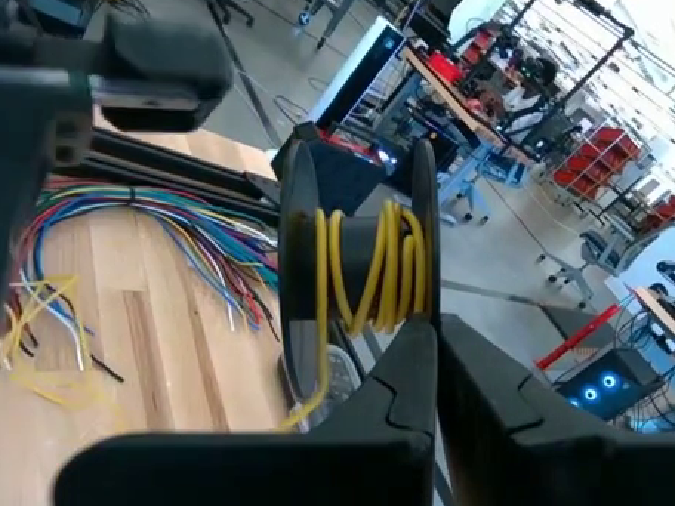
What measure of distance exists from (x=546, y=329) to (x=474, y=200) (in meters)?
1.33

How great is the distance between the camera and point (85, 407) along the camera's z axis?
1.124 ft

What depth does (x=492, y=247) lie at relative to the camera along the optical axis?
12.602 ft

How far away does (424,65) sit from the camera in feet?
10.53

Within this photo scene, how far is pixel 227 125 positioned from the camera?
8.502 feet

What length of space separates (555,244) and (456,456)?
4.86 meters

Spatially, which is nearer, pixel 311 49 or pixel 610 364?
pixel 610 364

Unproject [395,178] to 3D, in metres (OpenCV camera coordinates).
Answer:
(0.422, -0.528, 3.361)

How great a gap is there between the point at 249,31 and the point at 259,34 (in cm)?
10.1

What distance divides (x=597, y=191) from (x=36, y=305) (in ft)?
16.39

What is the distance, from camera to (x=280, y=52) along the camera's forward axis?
3867 mm

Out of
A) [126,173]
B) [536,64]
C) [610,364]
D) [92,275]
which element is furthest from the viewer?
[536,64]

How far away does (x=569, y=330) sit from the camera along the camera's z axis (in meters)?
3.51

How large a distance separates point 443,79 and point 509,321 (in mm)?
1706

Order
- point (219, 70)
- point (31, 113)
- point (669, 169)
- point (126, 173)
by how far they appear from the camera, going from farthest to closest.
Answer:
point (669, 169) > point (126, 173) > point (219, 70) > point (31, 113)

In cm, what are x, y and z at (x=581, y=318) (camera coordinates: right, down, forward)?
(208.5, 56.3, 389.5)

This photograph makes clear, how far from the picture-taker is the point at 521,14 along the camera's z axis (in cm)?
341.3

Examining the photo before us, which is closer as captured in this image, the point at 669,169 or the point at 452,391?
the point at 452,391

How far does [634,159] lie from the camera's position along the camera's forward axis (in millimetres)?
4261

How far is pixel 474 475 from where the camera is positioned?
0.225 ft

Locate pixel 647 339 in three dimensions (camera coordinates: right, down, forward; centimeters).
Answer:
(185.4, 51.8, 267.2)

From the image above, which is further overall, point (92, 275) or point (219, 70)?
point (92, 275)

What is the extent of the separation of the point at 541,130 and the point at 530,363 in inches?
62.17
